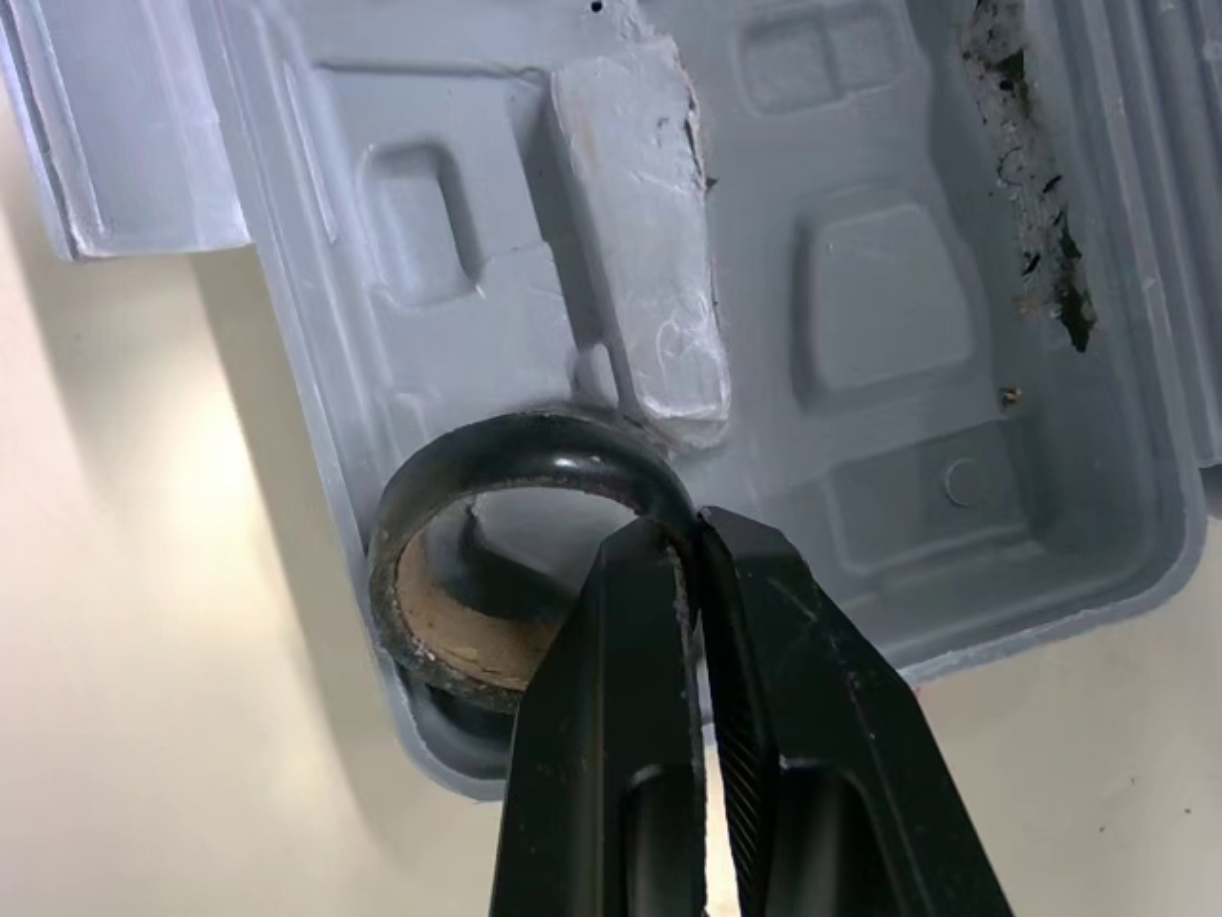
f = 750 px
Edge to edge, the raised moulded block near x=642, y=247 spans sixteen millimetres.
From the camera's viewpoint, the closer of the raised moulded block near x=642, y=247 and the tape roll near x=478, y=459 is the tape roll.
Taking depth into account, the tape roll near x=478, y=459 and the raised moulded block near x=642, y=247 are forty-four millimetres apart.
In the real world, the longest dimension of the raised moulded block near x=642, y=247 is about fifty-eight millimetres.
